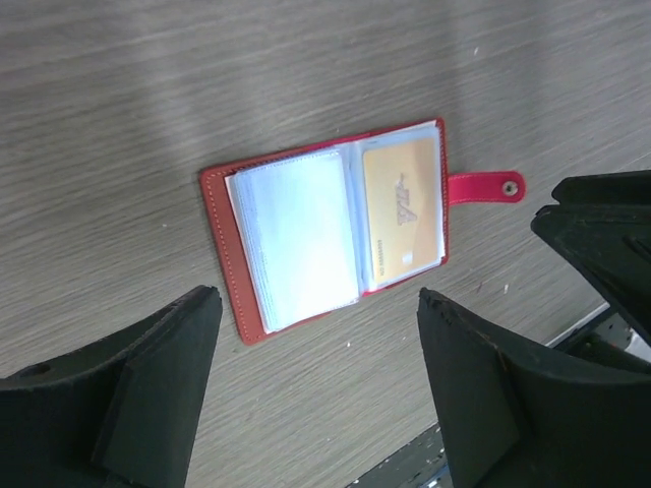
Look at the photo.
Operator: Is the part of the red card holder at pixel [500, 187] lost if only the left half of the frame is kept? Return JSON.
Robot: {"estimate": "yes"}
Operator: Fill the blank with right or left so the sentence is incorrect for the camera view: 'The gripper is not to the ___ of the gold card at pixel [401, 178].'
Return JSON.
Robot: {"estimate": "left"}
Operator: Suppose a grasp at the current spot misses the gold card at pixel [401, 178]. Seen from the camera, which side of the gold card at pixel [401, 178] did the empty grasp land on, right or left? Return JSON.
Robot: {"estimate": "left"}
